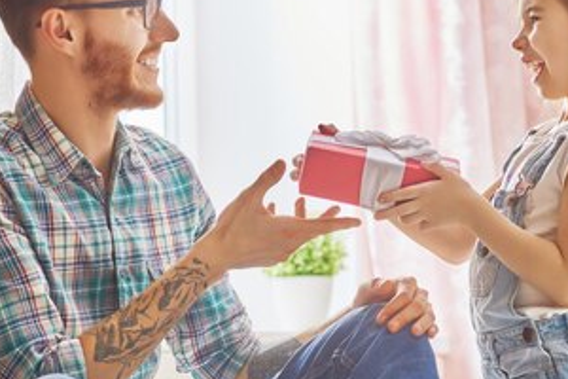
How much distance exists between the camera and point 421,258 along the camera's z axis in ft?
12.9

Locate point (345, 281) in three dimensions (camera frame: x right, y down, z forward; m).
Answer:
(0.15, 0.22, 4.24)

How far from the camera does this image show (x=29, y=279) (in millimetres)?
2035

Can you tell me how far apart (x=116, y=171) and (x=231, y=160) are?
2.00 meters

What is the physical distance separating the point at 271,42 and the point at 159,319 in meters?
2.36

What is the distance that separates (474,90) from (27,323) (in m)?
2.20

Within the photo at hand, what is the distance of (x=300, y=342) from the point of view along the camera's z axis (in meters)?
2.35

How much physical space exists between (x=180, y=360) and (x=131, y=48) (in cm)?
44

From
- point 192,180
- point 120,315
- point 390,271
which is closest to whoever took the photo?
point 120,315

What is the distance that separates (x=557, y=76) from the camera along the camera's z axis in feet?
7.94

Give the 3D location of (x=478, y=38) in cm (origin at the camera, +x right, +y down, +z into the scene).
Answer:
(46, -35, 408)

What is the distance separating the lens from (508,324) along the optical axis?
7.56 ft

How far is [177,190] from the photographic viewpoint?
2.38 meters

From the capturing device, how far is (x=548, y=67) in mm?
2427

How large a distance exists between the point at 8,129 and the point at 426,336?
2.00 ft

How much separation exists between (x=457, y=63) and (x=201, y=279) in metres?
2.10

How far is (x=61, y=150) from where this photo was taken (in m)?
2.23

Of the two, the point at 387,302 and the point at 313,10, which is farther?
the point at 313,10

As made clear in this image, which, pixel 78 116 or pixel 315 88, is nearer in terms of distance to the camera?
pixel 78 116

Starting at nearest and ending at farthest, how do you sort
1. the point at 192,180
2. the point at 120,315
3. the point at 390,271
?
1. the point at 120,315
2. the point at 192,180
3. the point at 390,271

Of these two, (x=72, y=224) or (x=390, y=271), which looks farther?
(x=390, y=271)

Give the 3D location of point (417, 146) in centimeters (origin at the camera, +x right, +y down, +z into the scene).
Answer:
(17, -6, 225)

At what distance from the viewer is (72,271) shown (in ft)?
7.17
